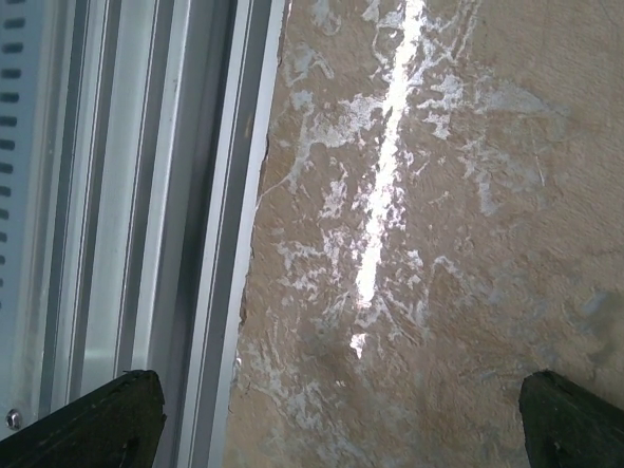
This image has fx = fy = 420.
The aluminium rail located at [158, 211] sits 3.9 inches from the gripper's fingertips.
